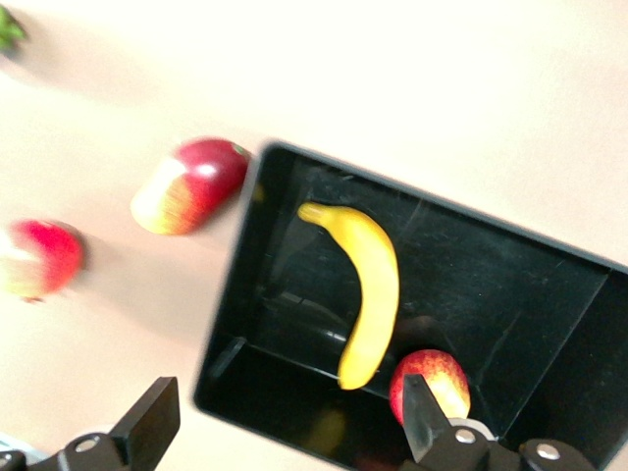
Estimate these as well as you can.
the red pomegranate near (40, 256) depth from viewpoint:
36.3 centimetres
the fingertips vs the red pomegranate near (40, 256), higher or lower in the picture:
lower
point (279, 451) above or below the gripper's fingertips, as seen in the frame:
below
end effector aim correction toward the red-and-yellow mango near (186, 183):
9.9 centimetres to the left, 9.5 centimetres up
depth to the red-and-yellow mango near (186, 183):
31.7 centimetres
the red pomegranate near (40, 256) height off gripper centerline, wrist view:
2.8 centimetres up
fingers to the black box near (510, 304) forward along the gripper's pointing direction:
19.5 centimetres
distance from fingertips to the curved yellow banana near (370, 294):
18.2 centimetres
